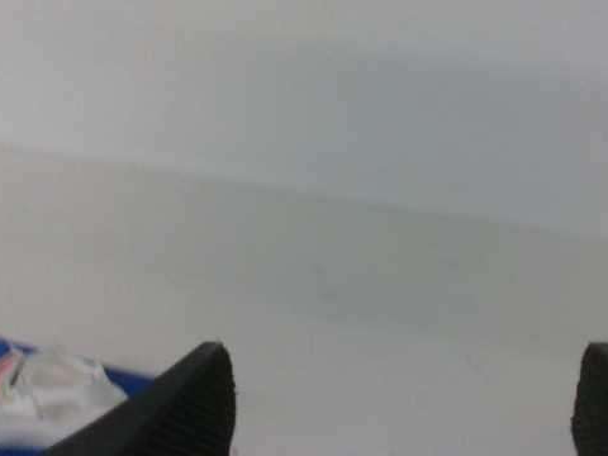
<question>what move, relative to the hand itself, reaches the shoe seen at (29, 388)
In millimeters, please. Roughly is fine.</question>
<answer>232 millimeters to the left, 154 millimeters down and 212 millimeters forward.</answer>
